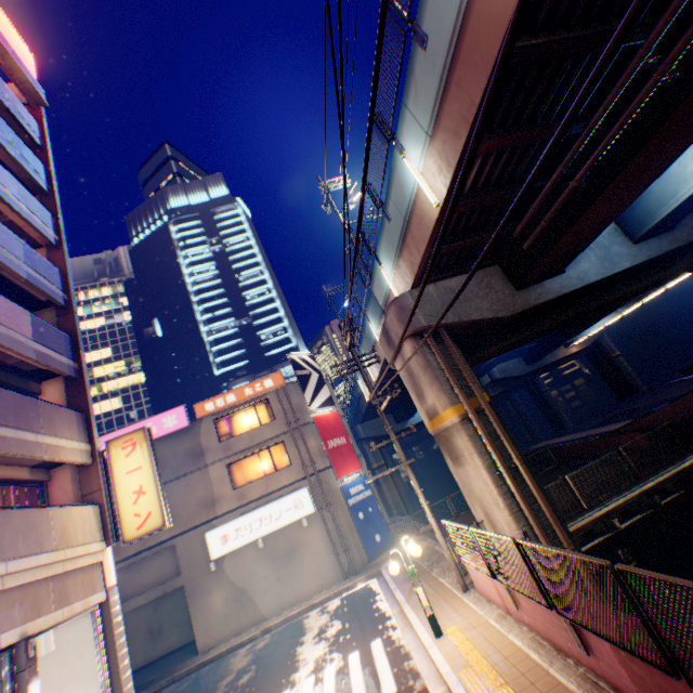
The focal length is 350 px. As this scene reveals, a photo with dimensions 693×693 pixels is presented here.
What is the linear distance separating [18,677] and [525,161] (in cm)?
1625

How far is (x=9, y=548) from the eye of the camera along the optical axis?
7.60 meters

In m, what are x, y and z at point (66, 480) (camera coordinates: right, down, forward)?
(-9.24, 4.41, 11.44)

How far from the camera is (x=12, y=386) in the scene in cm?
1137

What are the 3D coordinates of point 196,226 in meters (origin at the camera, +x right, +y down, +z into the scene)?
(-27.25, -21.74, 62.97)

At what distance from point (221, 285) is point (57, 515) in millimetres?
53084

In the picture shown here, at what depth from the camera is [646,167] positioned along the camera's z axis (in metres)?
8.19

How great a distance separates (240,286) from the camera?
192 feet

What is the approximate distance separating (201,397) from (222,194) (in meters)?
39.7

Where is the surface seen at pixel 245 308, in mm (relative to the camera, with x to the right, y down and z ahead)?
(-16618, -6310, 56875)

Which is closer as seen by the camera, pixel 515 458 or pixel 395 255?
pixel 515 458

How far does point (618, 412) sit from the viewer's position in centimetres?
3119

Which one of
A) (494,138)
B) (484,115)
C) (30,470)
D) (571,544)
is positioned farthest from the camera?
(30,470)

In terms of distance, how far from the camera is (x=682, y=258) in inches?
590

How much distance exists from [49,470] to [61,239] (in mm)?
9713

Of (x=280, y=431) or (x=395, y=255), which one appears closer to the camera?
(x=395, y=255)

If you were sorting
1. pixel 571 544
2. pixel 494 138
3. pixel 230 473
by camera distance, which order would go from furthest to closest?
pixel 230 473 > pixel 571 544 > pixel 494 138

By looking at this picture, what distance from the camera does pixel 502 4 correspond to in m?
5.32

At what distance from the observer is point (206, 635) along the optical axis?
18.0 meters

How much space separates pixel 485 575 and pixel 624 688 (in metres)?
4.18

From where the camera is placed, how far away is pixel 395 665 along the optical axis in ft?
29.5

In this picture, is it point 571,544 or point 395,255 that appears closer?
point 571,544

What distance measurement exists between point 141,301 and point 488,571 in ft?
205
